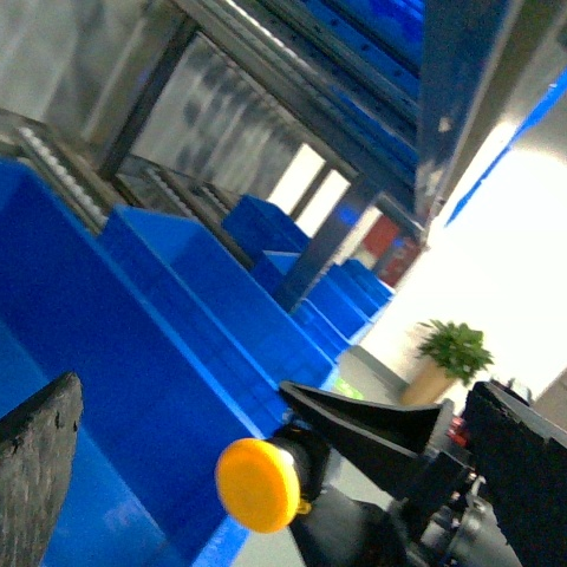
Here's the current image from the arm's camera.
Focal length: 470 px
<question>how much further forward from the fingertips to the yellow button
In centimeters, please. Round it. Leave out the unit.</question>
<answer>8</answer>
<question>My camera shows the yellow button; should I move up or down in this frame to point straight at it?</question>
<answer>down</answer>
